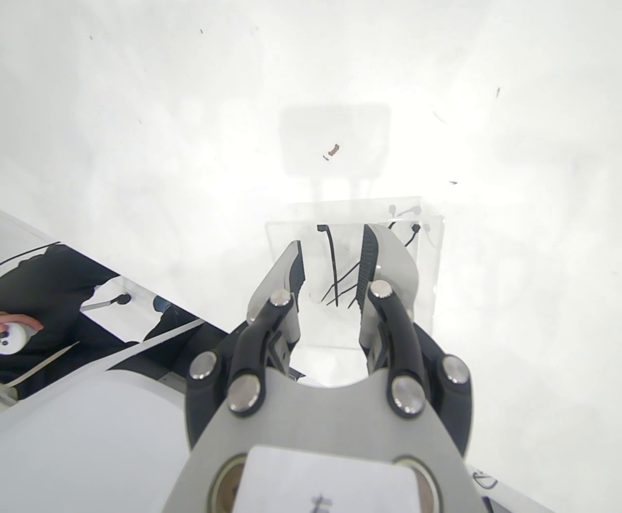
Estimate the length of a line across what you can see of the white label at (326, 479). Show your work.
Real size ~ 3.4 cm
Endpoints: (241, 479), (415, 479)
Size in the image = 415 - 241 = 174 px
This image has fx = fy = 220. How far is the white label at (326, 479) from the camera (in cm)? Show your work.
Distance = focal length * real size / size in the image = 220 * 3.4 / 174 = 4.3 cm
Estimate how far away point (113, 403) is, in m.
0.216
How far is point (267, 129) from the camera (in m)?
0.141
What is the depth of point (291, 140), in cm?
14.1
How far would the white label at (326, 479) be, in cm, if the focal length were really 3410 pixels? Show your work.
Distance = focal length * real size / size in the image = 3410 * 3.4 / 174 = 66.6 cm
